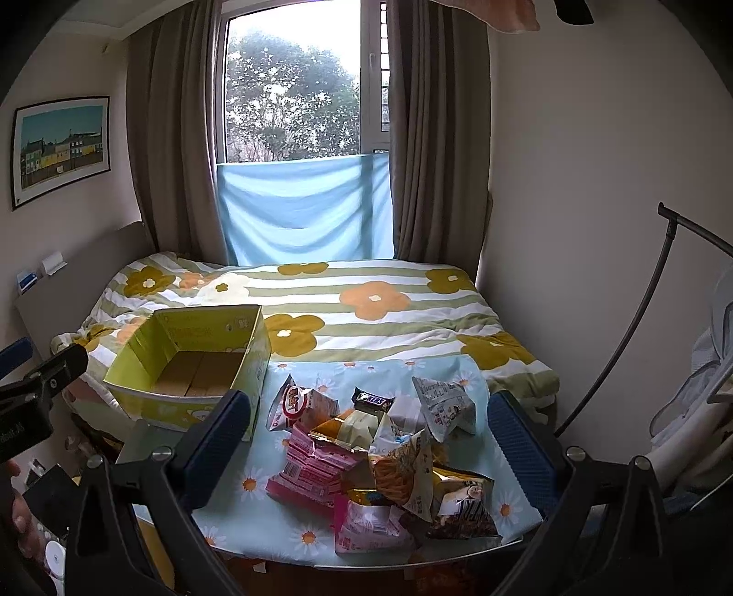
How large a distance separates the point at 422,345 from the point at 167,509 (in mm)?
861

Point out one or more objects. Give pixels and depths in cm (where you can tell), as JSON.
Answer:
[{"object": "flowered striped quilt", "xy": [366, 302], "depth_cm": 113.0}, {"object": "grey triangular pouch", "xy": [446, 403], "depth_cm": 40.0}, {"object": "orange crisp bag", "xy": [403, 472], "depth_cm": 26.5}, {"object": "dark curved pole", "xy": [638, 318]}]

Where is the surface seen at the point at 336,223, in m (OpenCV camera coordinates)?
(-0.178, -0.524, 1.616)

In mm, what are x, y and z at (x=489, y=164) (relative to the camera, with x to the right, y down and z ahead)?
(628, -755, 1208)

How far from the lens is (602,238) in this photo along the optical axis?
0.549 metres

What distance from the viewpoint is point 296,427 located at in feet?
1.215

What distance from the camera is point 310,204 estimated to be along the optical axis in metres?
1.548

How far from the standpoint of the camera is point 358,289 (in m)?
1.215

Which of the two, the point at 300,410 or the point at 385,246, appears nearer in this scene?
the point at 300,410

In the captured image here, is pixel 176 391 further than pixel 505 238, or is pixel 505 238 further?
pixel 505 238

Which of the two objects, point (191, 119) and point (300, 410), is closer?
point (300, 410)

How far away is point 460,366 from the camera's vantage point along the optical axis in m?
0.571

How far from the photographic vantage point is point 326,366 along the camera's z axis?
0.579 m

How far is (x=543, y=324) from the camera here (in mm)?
890

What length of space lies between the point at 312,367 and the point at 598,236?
0.822 metres

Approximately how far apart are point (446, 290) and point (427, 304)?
151 millimetres

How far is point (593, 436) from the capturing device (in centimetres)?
53.6

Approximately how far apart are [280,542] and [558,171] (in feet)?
3.813
